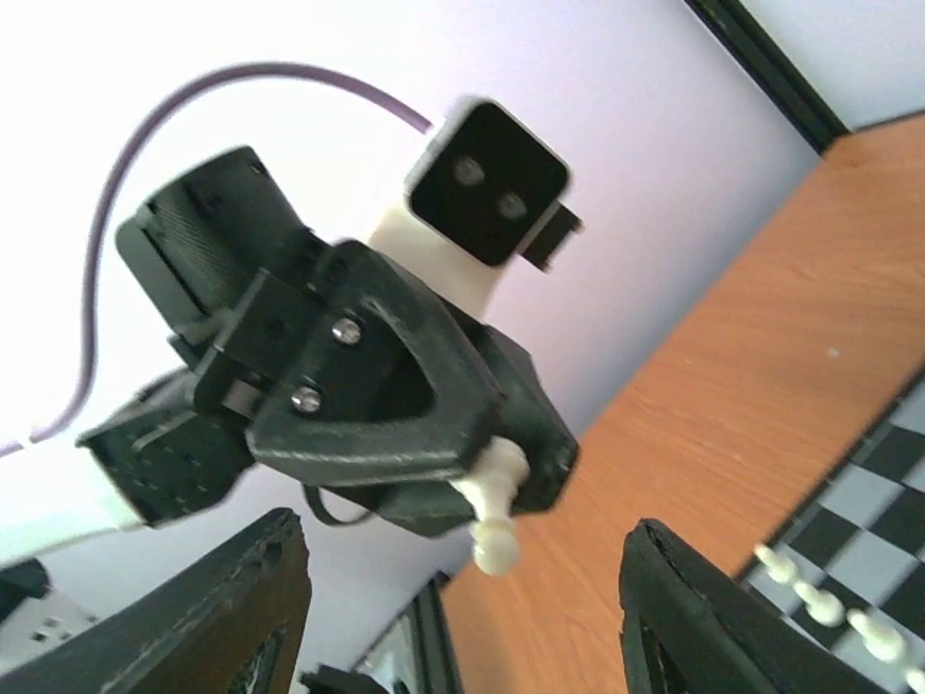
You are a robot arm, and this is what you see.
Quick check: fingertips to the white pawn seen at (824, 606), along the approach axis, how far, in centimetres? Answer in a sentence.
Projected onto the approach axis, the distance from the fingertips to the white pawn seen at (824, 606) comes to 12.4 centimetres.
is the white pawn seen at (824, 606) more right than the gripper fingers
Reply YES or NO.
YES
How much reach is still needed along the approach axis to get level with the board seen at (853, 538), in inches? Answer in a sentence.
In the gripper's forward direction, the gap from the tips to the board seen at (853, 538) measures 6.1 inches.
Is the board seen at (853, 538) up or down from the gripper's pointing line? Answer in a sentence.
In gripper coordinates, the vertical direction toward the board seen at (853, 538) is down.
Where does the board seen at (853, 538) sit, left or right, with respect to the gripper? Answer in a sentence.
To line up with the board seen at (853, 538), the gripper must shift right.
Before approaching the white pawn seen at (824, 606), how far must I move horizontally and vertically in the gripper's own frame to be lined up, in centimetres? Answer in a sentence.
Aligning the claw with the white pawn seen at (824, 606) in the gripper's frame takes 18.2 centimetres to the right and 17.8 centimetres down.
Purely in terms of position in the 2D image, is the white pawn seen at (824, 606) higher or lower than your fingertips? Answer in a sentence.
The white pawn seen at (824, 606) is lower in the 2D image.
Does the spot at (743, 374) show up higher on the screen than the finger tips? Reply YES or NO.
YES.
